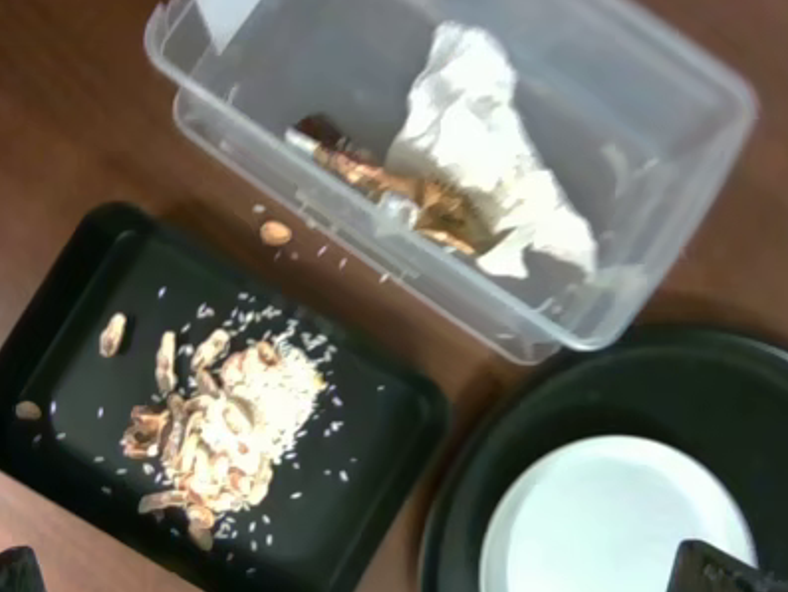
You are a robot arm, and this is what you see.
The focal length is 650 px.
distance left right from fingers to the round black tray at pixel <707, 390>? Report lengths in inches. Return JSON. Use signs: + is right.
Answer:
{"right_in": 9.8}
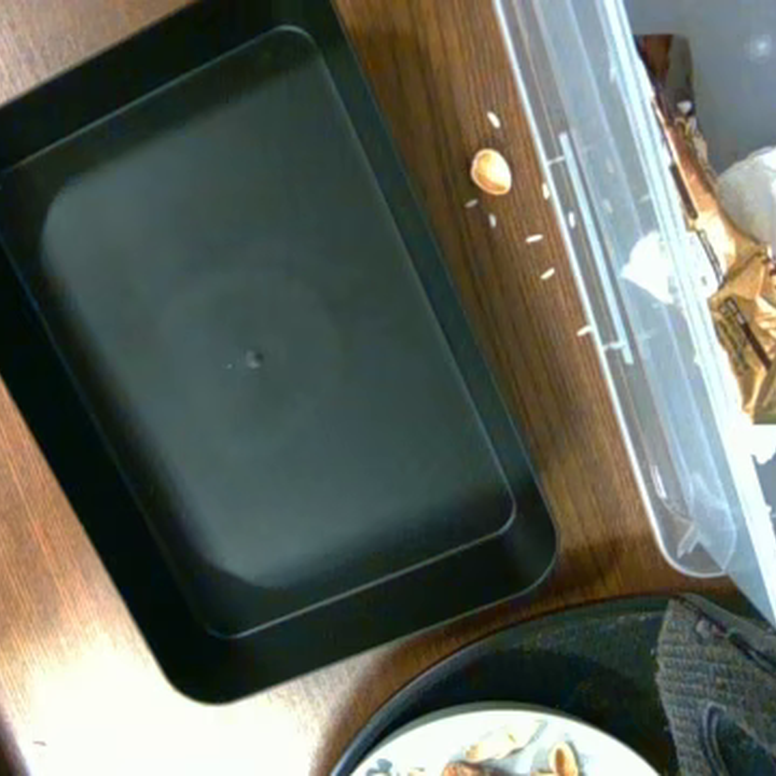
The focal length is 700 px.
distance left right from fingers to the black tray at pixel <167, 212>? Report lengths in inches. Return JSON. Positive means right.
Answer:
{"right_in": -2.8}
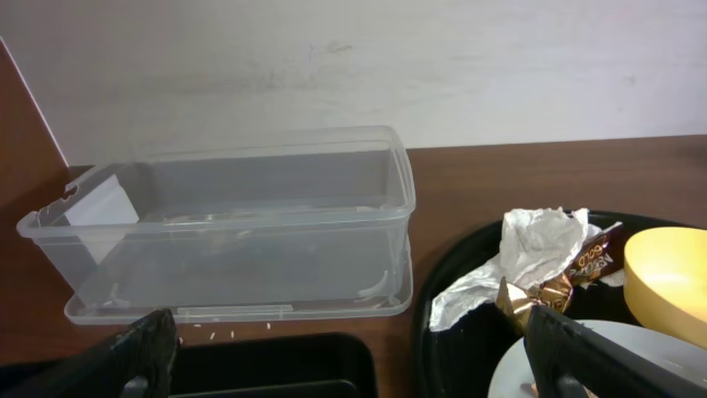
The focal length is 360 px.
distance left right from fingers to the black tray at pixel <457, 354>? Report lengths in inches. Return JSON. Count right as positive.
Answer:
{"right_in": 3.1}
